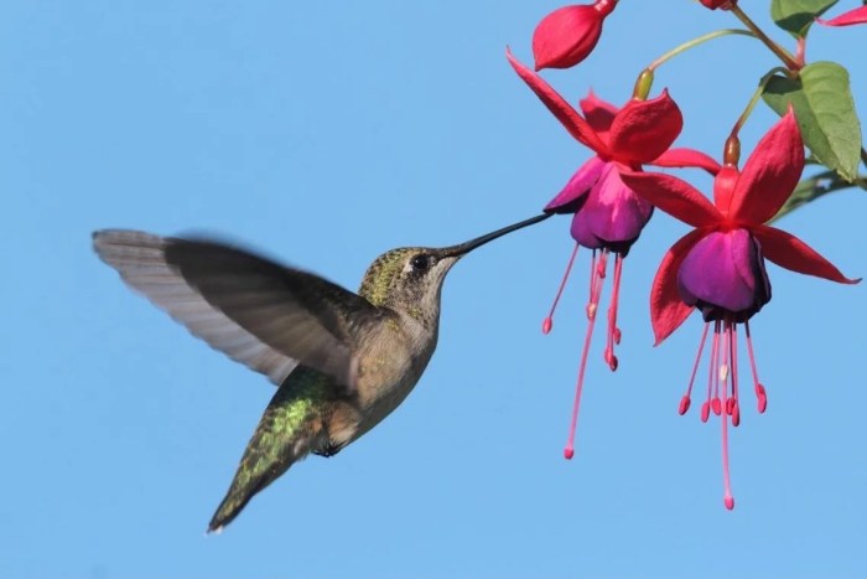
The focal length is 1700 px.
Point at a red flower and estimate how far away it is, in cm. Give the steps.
Pixel: (607, 190)
Endpoints: (570, 454), (629, 101)
Span in the image = sqrt((629 - 570)^2 + (454 - 101)^2) = 358 px
Real span ≈ 6.0 cm
Distance = focal length * real span / span in the image = 1700 * 6.0 / 358 = 28.5 cm
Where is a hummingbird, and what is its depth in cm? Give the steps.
Pixel: (297, 336)
Endpoints: (100, 258), (424, 362)
Span in the image = sqrt((424 - 100)^2 + (362 - 258)^2) = 340 px
Real span ≈ 6.5 cm
Distance = focal length * real span / span in the image = 1700 * 6.5 / 340 = 32.5 cm
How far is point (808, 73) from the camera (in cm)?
26.9
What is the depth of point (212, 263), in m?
0.29
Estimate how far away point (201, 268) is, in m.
0.29
